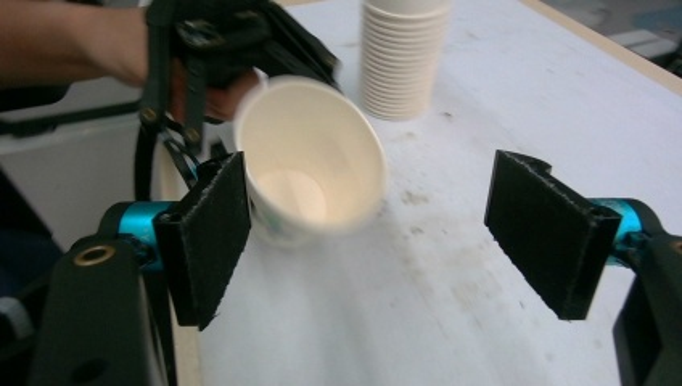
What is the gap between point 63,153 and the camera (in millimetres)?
1183

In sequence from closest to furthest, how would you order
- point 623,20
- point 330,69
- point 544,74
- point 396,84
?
point 330,69 → point 396,84 → point 544,74 → point 623,20

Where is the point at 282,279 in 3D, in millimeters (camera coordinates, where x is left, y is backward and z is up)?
(40, -237, -59)

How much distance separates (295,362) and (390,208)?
0.426 feet

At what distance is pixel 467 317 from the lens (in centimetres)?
21.9

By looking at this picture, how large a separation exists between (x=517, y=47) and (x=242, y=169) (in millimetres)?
447

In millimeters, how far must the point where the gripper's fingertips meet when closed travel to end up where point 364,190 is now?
81

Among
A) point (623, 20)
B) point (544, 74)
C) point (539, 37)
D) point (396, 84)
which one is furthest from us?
point (623, 20)

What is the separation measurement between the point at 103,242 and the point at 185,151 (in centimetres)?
11.7

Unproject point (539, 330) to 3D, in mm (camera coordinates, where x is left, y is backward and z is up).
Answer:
(-122, -214, -85)

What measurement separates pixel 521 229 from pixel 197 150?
0.500 feet

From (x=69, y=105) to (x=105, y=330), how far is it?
5.359 ft

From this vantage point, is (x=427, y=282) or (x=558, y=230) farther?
(x=427, y=282)

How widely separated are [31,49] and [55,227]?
0.981 metres

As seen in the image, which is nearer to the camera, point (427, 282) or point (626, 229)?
point (626, 229)

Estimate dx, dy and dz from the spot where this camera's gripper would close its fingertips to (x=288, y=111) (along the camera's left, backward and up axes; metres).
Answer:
(0.037, -0.078, 0.051)

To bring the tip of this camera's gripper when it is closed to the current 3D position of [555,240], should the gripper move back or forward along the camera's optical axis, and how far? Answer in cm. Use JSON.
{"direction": "back", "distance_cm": 3.1}

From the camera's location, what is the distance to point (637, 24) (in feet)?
6.231

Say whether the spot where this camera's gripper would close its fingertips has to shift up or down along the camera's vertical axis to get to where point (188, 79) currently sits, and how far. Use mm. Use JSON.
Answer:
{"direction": "up", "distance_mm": 65}

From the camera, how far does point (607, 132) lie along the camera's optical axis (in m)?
0.329

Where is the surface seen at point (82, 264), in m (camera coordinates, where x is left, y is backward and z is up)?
(0.048, -0.064, -0.013)

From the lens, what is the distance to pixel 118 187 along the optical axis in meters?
1.094

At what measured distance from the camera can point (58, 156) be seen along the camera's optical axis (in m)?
1.172

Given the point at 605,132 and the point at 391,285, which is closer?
the point at 391,285

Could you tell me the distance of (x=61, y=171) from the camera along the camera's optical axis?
1.133 metres

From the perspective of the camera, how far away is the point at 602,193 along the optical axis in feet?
0.922

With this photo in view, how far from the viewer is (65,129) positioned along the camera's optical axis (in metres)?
1.253
